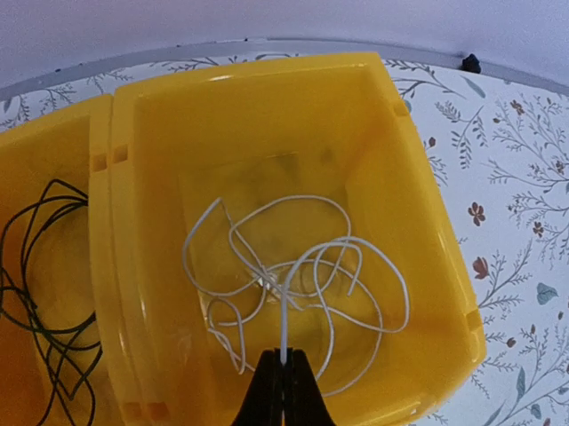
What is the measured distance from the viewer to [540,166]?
21.0 centimetres

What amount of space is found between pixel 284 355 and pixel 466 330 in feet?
0.216

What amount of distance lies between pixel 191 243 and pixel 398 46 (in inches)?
10.14

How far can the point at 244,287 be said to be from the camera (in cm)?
15.7

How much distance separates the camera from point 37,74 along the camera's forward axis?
0.717 feet

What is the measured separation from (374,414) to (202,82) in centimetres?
15.8

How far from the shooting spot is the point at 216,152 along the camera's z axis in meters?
0.157

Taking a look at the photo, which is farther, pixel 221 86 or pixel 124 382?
pixel 221 86

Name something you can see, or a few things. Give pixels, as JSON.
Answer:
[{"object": "black cable", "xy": [32, 304]}, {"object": "thin white cable", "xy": [293, 266]}]

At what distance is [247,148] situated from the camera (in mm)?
162

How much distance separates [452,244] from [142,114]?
130 mm

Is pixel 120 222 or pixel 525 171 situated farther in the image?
pixel 525 171

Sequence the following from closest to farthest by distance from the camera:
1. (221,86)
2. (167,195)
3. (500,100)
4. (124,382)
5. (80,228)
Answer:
(124,382) < (221,86) < (167,195) < (80,228) < (500,100)

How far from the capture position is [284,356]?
0.088 meters

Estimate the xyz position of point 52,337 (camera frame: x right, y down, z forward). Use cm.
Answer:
(-14.2, 8.0, 13.9)

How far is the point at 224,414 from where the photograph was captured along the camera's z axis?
12.8cm

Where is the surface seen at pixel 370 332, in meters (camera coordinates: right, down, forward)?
(0.051, 0.071, 0.159)

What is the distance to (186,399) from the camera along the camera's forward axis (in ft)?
0.299
